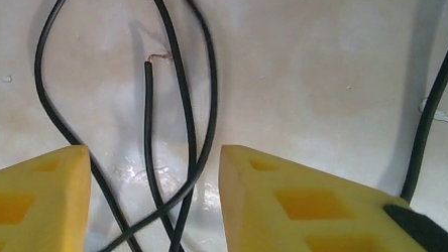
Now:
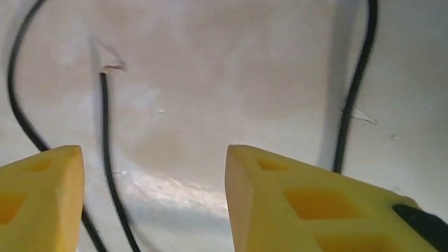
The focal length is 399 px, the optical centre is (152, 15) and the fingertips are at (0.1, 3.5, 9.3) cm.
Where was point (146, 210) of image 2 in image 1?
[191, 209]
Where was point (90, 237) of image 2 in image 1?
[125, 237]
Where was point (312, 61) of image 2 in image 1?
[389, 57]
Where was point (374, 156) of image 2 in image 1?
out of view
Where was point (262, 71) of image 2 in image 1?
[331, 65]
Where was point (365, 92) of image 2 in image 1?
out of view
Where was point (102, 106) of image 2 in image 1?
[145, 97]
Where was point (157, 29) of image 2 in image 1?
[212, 17]
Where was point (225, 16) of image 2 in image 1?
[290, 5]
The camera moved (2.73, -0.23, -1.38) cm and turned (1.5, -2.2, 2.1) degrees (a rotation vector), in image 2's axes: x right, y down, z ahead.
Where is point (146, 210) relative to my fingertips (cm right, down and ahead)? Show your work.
Match in image 1: (191, 209)
Lens distortion: small
Corrected for the turn = (191, 209) rotated by (-1.5, 2.2, -2.1) degrees = (215, 221)
Disparity in x = 215 − 146 = 69 px
Pixels from centre = 215 − 152 = 63 px
Depth = (focal length × move right − pixels from centre × move ahead) / disparity = (399 × 2.73 − 63 × (-1.38)) / 69 = (1089.27 − (-86.94)) / 69 = 1176.21 / 69 = 17.0 cm
Right of the camera = (x − centre x) × depth / focal length = (146 − 152) × 17.0 / 399 = -0.3 cm
Down from the camera = (y − centre y) × depth / focal length = (210 − 15) × 17.0 / 399 = 8.3 cm
Offset = (right, down, depth) − fingertips = (-0.3, 8.3, 17.0) − (0.1, 3.5, 9.3) = (-0.4, 4.8, 7.7) cm
Is that point where the fingertips would close? no
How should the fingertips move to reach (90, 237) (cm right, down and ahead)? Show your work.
Match in image 1: (125, 237)
Lens distortion: small
Corrected for the turn = (125, 237) rotated by (-1.5, 2.2, -2.1) degrees = (149, 251)
Disparity in x = 149 − 90 = 59 px
Pixels from centre = 149 − 152 = -3 px
Depth = (focal length × move right − pixels from centre × move ahead) / disparity = (399 × 2.73 − (-3) × (-1.38)) / 59 = (1089.27 − 4.14) / 59 = 1085.13 / 59 = 18.4 cm
Right of the camera = (x − centre x) × depth / focal length = (90 − 152) × 18.4 / 399 = -2.9 cm
Down from the camera = (y − centre y) × depth / focal length = (237 − 15) × 18.4 / 399 = 10.2 cm
Offset = (right, down, depth) − fingertips = (-2.9, 10.2, 18.4) − (0.1, 3.5, 9.3) = (-3.0, 6.7, 9.1) cm
Is that point where the fingertips would close? no
